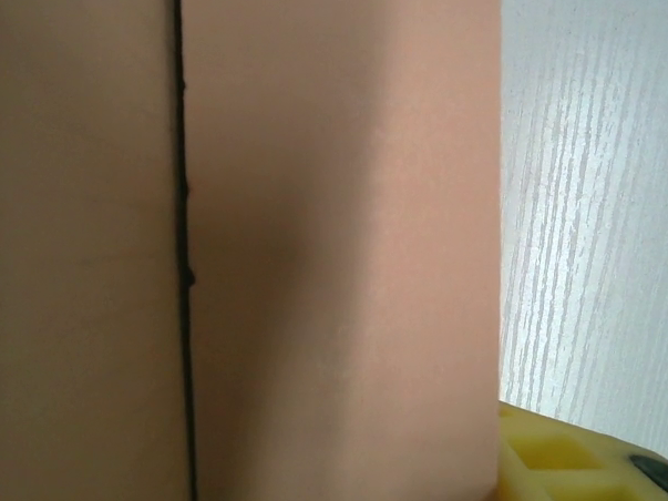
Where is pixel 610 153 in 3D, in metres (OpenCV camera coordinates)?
(0.097, -0.034, 0.153)

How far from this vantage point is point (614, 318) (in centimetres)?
15.5

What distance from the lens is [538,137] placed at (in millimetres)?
153

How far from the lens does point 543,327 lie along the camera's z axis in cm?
15.5

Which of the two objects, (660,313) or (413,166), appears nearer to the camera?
(413,166)

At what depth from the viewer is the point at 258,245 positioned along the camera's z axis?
56mm

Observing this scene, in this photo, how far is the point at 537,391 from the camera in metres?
0.156

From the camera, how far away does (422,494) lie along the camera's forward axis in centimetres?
5.9

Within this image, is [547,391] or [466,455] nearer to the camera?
[466,455]

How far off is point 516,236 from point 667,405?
0.269ft

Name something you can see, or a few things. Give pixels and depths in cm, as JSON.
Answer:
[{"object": "faint streaky grain", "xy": [599, 212], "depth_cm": 15.4}]

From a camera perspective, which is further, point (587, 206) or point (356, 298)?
point (587, 206)

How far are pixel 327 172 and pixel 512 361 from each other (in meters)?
0.129

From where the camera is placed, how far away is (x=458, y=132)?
0.057 m

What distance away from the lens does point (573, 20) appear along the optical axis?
0.151 m

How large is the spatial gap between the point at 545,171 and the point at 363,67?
121 millimetres

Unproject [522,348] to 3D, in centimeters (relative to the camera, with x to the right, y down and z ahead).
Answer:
(6.8, 3.5, 15.6)

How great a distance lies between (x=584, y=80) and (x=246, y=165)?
14.6cm
